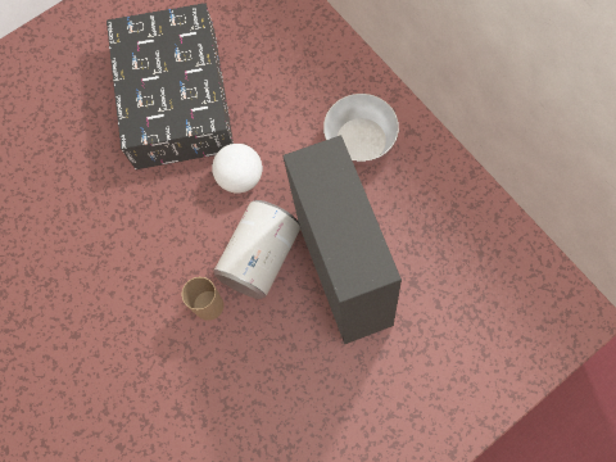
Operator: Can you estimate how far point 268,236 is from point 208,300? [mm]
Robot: 125 mm.
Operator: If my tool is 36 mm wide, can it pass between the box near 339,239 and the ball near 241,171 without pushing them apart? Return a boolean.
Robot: True
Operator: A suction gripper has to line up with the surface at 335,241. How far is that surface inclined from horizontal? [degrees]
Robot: 0°.
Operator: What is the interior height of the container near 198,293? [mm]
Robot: 61 mm.
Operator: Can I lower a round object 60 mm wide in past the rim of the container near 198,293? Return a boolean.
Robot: False
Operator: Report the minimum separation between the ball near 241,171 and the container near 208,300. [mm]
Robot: 132 mm.
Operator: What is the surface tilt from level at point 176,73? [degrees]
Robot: 0°.
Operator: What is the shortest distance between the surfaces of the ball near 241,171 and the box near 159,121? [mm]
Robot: 9 mm.
